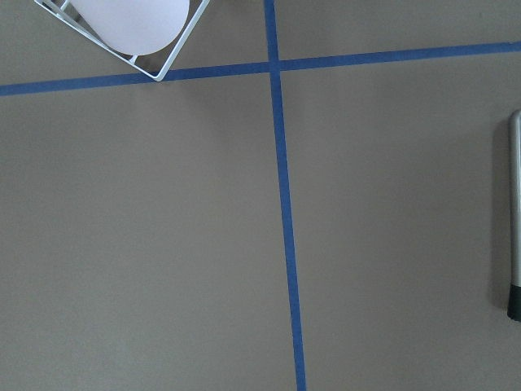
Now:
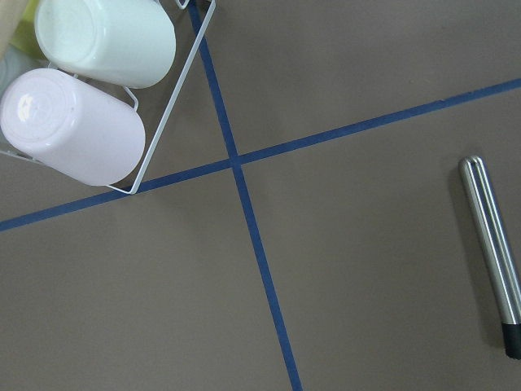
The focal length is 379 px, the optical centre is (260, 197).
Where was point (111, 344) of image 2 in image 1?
[112, 234]
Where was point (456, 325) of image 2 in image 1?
[465, 279]
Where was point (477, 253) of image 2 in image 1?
[504, 212]
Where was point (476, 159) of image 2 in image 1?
out of view
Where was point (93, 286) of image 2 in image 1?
[102, 171]
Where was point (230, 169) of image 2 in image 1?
[268, 74]
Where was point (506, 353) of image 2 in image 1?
[508, 315]
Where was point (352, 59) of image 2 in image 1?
out of view
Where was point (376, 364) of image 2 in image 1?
[377, 302]
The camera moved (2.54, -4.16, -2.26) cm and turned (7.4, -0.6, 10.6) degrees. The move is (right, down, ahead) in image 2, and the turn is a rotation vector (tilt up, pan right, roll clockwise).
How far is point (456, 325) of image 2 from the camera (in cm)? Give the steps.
Match in image 1: (465, 279)
Lens distortion: small
Without the rotation = (465, 279) rotated by (-7.4, 0.6, -10.6) degrees = (493, 291)
Parallax in x = 493 - 456 = 37 px
Pixels from centre = 493 - 260 = 233 px
Depth = (focal length * move right - pixels from centre * move ahead) / parallax = (379 * 2.54 - 233 * (-2.26)) / 37 = (962.66 - (-526.58)) / 37 = 1489.24 / 37 = 40.2 cm
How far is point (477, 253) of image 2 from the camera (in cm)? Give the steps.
Match in image 1: (504, 212)
Lens distortion: small
Without the rotation = (504, 212) rotated by (-7.4, 0.6, -10.6) degrees = (514, 215)
Parallax in y = 215 - 253 = -38 px
Pixels from centre = 215 - 197 = 18 px
Depth = (focal length * move down - pixels from centre * move ahead) / parallax = (379 * (-4.16) - 18 * (-2.26)) / (-38) = (-1576.64 - (-40.68)) / (-38) = -1535.96 / (-38) = 40.4 cm
